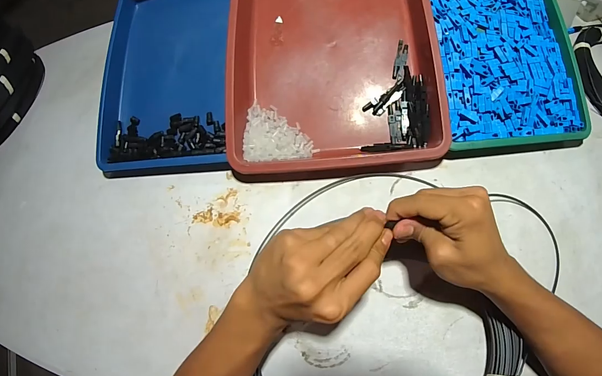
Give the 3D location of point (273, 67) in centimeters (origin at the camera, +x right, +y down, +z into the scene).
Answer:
(-4.1, -16.2, 44.4)

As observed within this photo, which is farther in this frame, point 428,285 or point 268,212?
point 268,212

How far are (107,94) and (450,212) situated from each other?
497 millimetres

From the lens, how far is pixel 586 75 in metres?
0.381

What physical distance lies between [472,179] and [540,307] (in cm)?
19.4

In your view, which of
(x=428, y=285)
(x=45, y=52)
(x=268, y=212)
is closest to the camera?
(x=428, y=285)

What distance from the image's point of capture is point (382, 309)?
33.4 cm

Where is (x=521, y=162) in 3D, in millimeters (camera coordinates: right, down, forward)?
(285, -27, 376)

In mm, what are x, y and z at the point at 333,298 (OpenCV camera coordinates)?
(20, 75, 221)

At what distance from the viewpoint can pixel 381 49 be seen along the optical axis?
422 millimetres

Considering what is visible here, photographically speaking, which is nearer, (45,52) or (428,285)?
(428,285)

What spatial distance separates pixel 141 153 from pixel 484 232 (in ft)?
1.452

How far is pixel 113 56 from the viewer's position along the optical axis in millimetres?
461

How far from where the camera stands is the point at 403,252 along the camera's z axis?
0.356m

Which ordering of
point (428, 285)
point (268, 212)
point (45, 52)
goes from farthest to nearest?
point (45, 52)
point (268, 212)
point (428, 285)

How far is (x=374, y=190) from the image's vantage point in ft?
1.303

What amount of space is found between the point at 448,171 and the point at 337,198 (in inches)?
5.56

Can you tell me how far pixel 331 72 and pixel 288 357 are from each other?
35.1 cm

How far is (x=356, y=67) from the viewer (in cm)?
42.6

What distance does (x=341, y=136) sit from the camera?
429 millimetres

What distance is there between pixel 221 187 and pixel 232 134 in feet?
0.241

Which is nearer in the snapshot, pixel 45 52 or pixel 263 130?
pixel 263 130

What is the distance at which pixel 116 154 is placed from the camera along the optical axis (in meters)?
0.464
